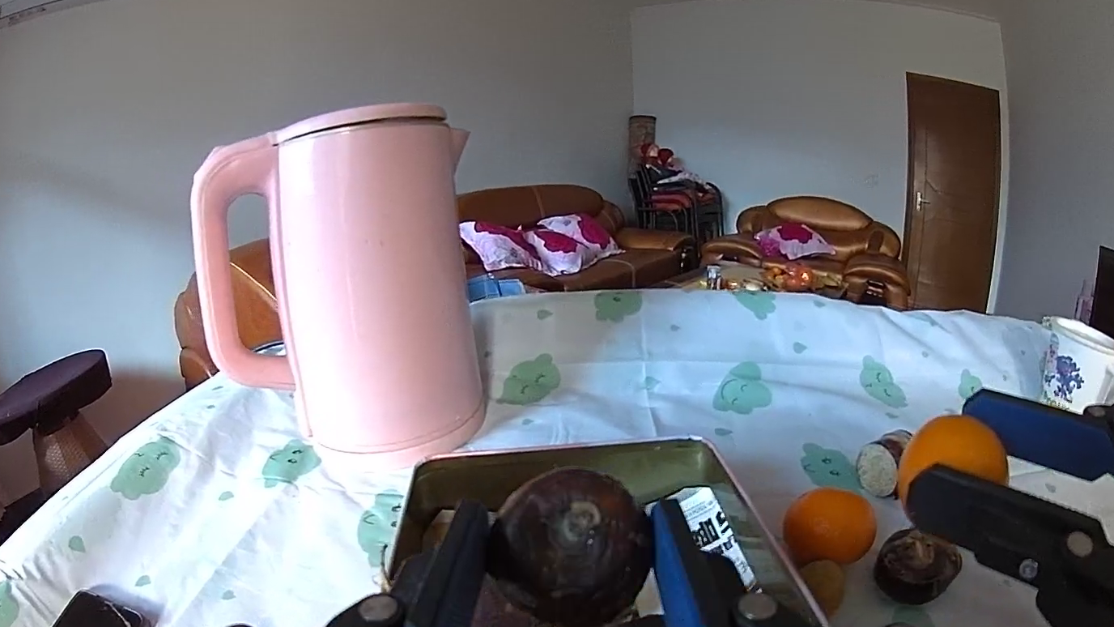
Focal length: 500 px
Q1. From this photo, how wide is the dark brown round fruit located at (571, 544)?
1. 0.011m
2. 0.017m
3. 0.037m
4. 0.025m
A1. 3.

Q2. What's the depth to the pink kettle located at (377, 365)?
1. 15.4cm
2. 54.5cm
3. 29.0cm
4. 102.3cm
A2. 3.

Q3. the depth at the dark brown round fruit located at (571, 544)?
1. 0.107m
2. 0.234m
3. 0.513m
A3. 1.

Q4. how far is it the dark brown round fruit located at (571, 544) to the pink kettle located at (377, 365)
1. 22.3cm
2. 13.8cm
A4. 1.

